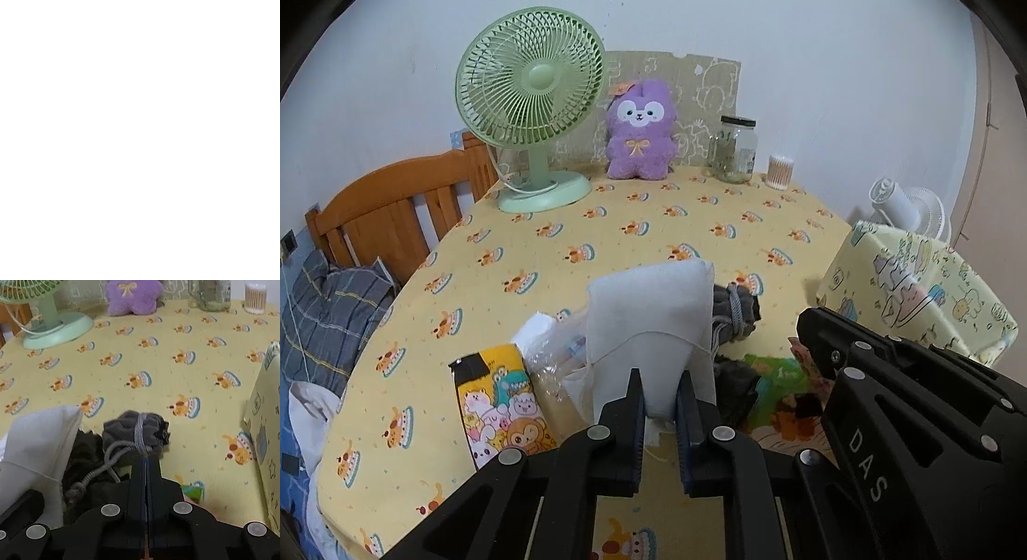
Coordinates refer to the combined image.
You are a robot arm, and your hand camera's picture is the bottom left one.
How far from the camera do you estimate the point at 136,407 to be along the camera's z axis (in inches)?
10.86

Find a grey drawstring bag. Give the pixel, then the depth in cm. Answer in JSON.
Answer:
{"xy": [138, 434], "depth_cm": 19.5}

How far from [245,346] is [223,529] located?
1.177 feet

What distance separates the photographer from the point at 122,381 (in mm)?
319

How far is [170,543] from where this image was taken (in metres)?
0.07

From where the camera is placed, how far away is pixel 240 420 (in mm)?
238

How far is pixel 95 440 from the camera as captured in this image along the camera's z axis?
0.20 m

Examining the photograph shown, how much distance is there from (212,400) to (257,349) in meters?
0.16

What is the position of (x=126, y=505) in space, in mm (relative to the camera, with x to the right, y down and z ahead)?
(-5, 32, 86)

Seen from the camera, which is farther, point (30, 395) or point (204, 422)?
point (30, 395)

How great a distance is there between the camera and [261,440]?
0.573 feet

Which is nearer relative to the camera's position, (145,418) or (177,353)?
(145,418)

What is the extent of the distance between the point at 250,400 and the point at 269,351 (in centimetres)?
6.1

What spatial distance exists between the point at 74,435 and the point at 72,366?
0.25 meters

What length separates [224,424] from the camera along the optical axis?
0.24m

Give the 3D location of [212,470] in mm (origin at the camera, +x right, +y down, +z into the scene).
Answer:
(64, 46, 200)

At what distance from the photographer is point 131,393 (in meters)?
0.30

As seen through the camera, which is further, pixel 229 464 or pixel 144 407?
pixel 144 407
